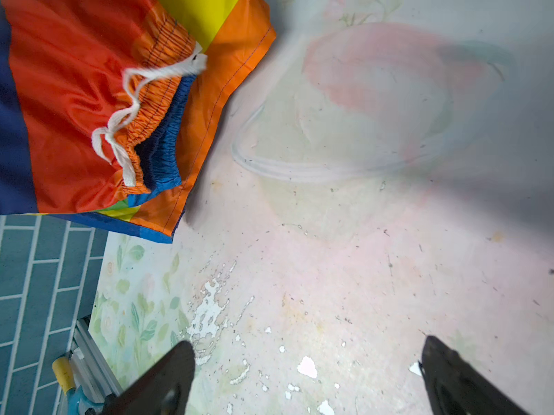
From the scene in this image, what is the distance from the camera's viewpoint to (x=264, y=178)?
0.907 feet

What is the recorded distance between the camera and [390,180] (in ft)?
0.628

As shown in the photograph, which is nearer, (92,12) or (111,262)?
(92,12)

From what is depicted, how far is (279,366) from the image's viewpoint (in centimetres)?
23.9

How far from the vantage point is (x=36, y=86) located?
0.758ft

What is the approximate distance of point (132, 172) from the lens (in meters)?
0.248

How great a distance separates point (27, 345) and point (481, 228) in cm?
77.2

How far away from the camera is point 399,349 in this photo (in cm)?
17.3

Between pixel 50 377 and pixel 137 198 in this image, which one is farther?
pixel 50 377

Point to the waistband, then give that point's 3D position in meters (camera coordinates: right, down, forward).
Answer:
[156,104], at (-0.118, -0.096, 0.251)

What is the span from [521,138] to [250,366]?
12.24 inches

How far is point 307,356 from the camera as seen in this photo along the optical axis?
8.71 inches

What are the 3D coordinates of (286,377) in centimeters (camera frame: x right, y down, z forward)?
(1.1, 16.2, 23.3)

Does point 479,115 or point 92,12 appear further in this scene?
point 92,12

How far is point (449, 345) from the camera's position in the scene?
15.4cm

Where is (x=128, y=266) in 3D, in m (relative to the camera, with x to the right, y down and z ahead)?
(-0.264, 0.100, 0.452)

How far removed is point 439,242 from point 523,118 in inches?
3.78
